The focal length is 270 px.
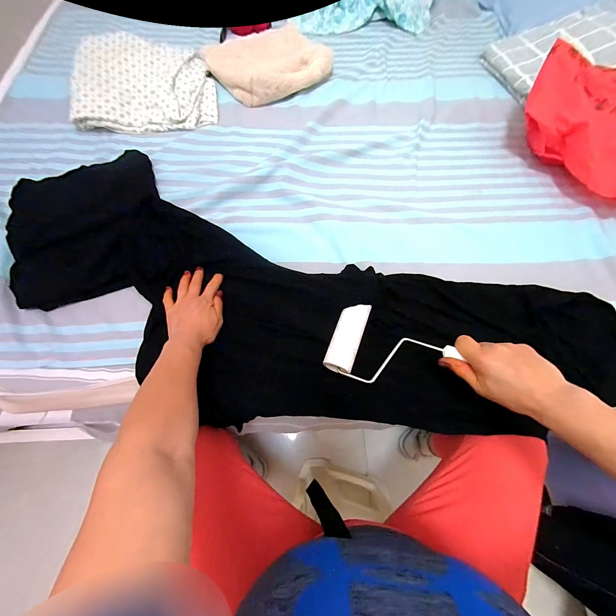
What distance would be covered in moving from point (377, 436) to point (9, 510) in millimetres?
1336

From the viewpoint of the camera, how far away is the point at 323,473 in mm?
697

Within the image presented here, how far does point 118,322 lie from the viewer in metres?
0.482

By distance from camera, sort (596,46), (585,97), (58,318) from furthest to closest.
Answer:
(596,46) → (585,97) → (58,318)

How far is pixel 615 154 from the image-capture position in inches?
20.20

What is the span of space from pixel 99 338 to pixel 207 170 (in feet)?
1.374

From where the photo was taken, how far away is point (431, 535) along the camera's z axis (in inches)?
15.95

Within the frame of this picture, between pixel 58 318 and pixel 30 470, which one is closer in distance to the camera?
pixel 58 318

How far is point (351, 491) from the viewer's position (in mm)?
675

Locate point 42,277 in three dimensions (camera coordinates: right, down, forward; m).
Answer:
(-0.469, -0.053, 0.469)

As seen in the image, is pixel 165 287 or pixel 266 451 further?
pixel 266 451

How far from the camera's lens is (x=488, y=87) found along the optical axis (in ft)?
2.388

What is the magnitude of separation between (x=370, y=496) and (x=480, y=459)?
361 millimetres

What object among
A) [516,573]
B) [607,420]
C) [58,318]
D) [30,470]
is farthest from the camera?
[30,470]

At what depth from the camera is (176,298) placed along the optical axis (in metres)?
0.472

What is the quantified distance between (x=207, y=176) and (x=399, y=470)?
3.036ft

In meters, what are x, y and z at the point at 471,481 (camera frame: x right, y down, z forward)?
(0.257, 0.272, 0.417)

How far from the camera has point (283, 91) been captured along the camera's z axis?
0.679 m

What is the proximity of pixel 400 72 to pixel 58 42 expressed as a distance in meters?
1.017

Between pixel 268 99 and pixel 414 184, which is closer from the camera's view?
pixel 414 184

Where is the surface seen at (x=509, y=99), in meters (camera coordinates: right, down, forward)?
(0.536, -0.554, 0.706)

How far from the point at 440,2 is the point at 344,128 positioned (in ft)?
2.469

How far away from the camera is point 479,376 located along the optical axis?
0.340m
